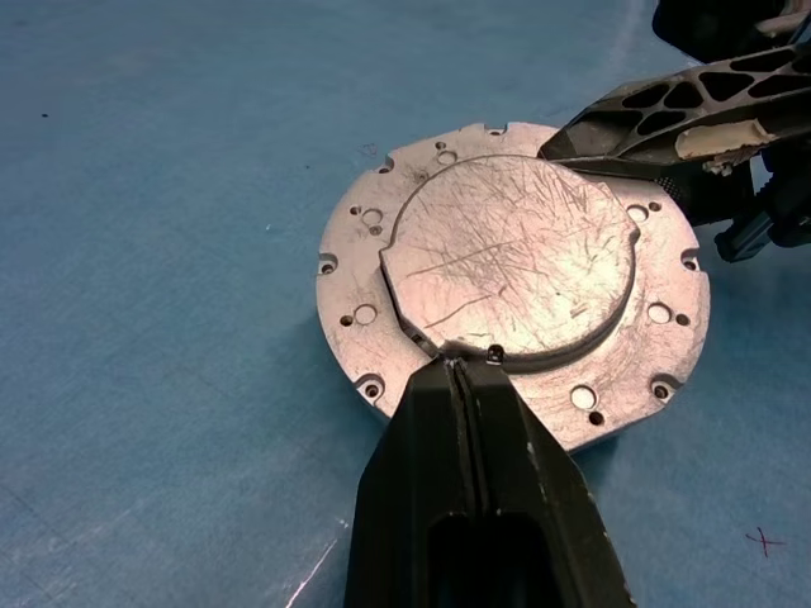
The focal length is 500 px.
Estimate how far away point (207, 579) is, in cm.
10.9
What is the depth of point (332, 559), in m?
0.114
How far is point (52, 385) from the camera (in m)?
0.133
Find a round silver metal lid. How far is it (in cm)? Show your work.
Pixel: (472, 246)
Edge pixels: (321, 245), (707, 314)
Size in the image = √((707 − 321)² + (314 − 245)²) = 392 px
Physical size ≈ 9.0 cm
Depth = focal length × physical size ÷ size in the image = 500 × 9.0 ÷ 392 = 11.5 cm
